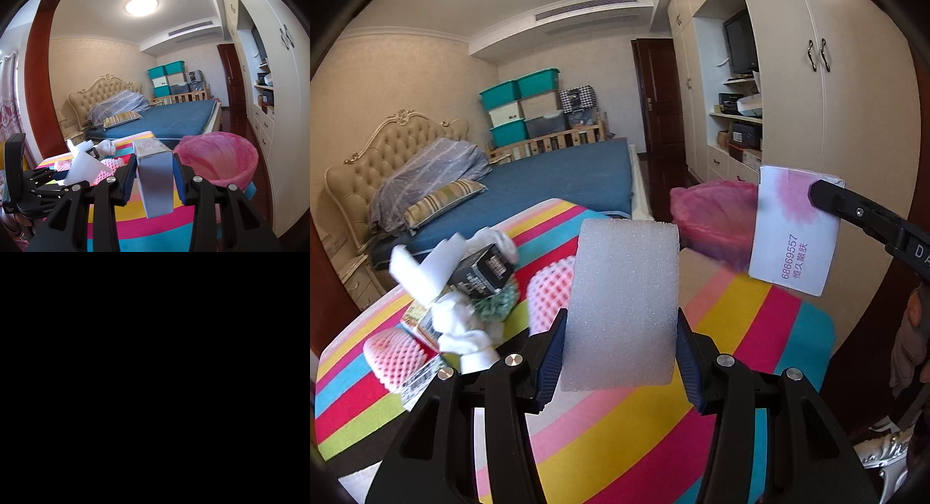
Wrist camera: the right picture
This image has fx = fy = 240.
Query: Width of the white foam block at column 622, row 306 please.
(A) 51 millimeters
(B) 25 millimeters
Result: (A) 51 millimeters
